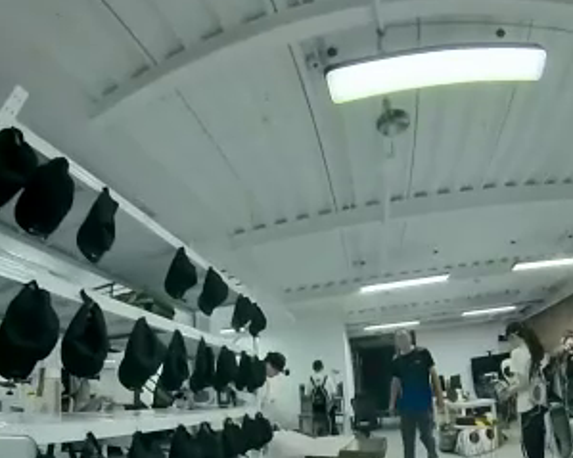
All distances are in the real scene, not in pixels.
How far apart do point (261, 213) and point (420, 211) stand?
1576 millimetres

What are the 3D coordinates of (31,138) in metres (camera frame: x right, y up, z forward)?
(-0.735, 0.329, 0.712)

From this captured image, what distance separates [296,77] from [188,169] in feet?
3.679

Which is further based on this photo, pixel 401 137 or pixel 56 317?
pixel 401 137

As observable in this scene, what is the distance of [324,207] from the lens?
3.083 metres

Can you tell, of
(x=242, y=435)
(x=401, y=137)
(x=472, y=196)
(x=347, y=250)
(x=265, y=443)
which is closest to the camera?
(x=242, y=435)

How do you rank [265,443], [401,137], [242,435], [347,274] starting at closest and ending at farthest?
1. [242,435]
2. [265,443]
3. [401,137]
4. [347,274]

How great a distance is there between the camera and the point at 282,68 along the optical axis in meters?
1.808

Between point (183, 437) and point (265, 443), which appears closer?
point (183, 437)

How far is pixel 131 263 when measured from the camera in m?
1.472

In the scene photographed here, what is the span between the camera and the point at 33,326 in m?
0.498

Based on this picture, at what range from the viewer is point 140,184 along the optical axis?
2.462m

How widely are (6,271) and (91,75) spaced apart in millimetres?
1545

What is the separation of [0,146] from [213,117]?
157.6 centimetres

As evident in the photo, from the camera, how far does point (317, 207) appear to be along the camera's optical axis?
307.0 centimetres

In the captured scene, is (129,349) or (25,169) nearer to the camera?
(25,169)

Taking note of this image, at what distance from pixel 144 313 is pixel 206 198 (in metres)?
1.892

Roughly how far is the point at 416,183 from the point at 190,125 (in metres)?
2.031

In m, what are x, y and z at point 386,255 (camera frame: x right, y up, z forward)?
(1.343, -0.319, 3.903)

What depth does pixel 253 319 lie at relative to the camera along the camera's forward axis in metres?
2.047

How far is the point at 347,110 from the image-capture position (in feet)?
6.930

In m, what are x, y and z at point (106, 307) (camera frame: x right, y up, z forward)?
(-0.597, -0.230, 0.825)

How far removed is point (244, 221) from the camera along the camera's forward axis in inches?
123.97
